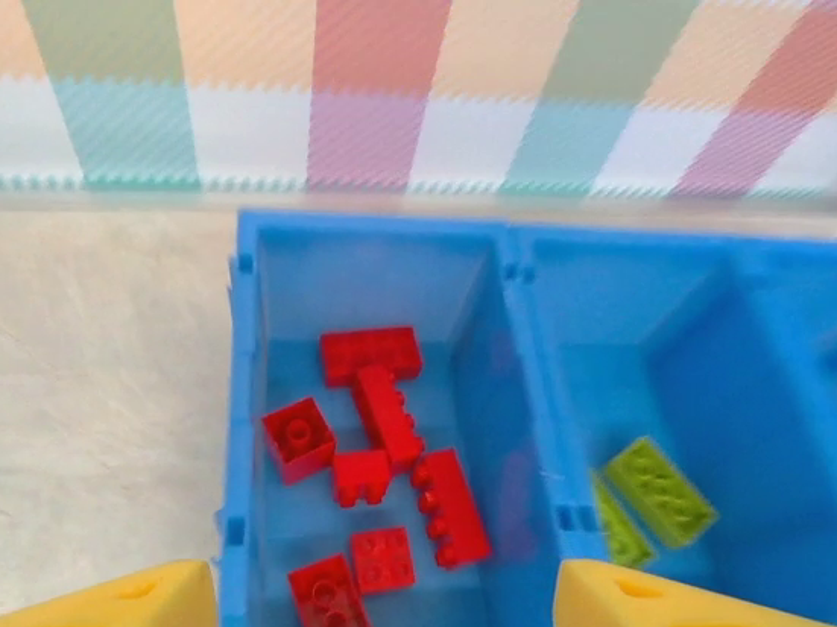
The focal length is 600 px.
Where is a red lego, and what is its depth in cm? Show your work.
Position in the image: (333, 615)
Opposite edges: (301, 620), (361, 598)
Size in pixels = √((361 - 301)² + (620 - 598)²) = 64 px
True size ≈ 3.2 cm
Distance = focal length × true size / size in pixels = 600 × 3.2 / 64 = 30.0 cm
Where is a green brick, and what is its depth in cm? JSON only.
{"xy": [670, 504], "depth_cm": 37.1}
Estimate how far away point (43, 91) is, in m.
0.40
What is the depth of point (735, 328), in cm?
35.9
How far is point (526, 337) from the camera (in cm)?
30.5
